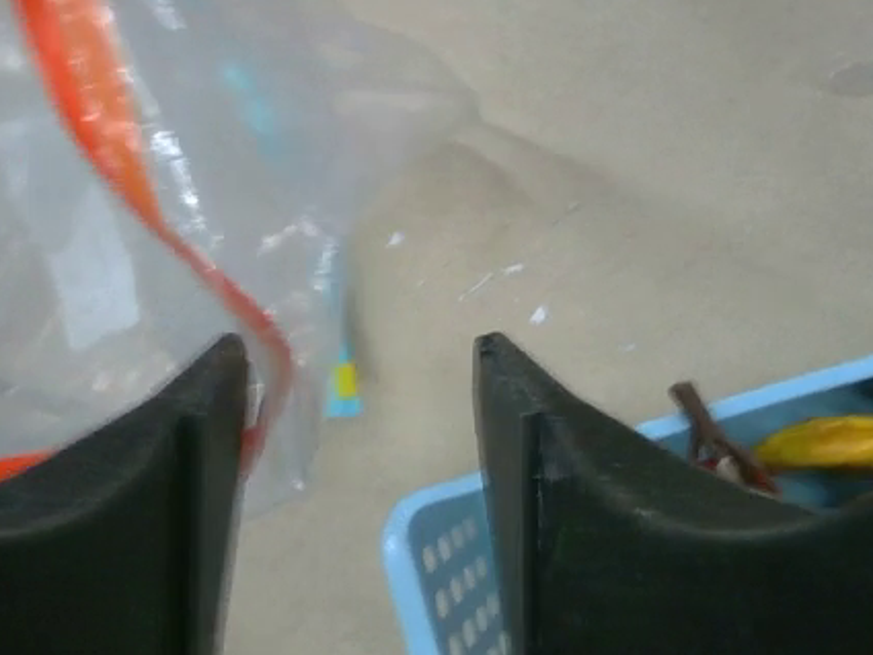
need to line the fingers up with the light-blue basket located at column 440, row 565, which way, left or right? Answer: Right
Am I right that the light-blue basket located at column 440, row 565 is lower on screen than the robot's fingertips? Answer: Yes
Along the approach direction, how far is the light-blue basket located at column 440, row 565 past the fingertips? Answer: 0.010m
